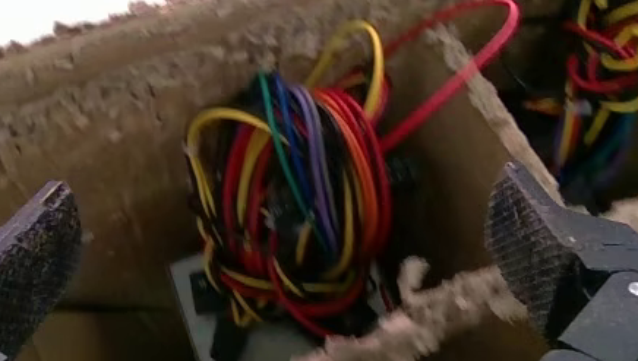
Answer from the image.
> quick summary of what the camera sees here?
A gripper's two dark fingers are over a worn cardboard compartment holding a bundle of multicoloured cables on a grey boxy item, with more cables in a compartment at the upper right.
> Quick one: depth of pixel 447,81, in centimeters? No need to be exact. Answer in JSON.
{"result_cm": 22}
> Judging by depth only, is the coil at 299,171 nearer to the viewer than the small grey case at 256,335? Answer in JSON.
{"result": true}
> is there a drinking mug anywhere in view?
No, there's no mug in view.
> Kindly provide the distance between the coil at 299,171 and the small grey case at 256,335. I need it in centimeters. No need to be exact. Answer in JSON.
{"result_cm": 9}
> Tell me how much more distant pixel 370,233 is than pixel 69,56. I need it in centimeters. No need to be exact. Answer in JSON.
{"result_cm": 4}
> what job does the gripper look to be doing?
It looks like it's picking the grey item with bundled cables out of a cardboard compartment, or placing it there.
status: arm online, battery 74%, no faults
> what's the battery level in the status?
The battery is at 74%.
